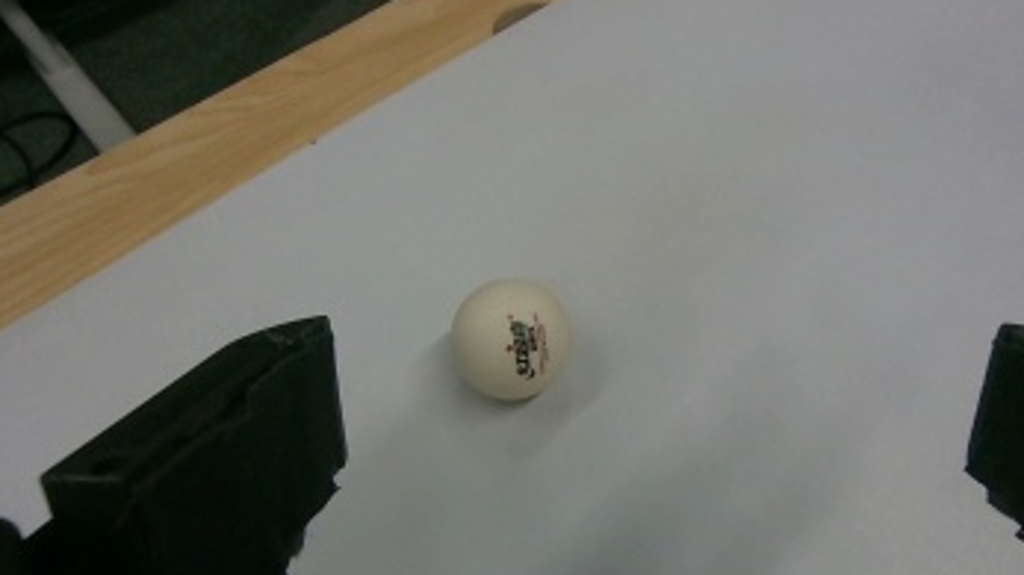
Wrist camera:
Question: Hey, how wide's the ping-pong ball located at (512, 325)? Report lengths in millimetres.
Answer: 38 millimeters.

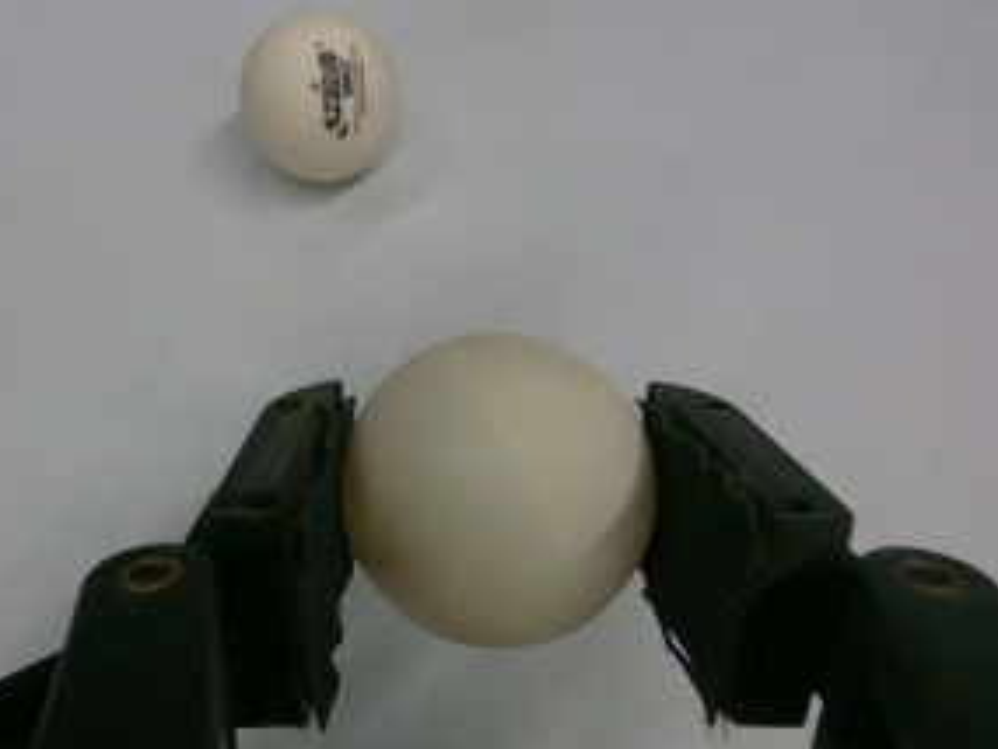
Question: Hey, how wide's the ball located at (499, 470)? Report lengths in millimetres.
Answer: 38 millimeters.

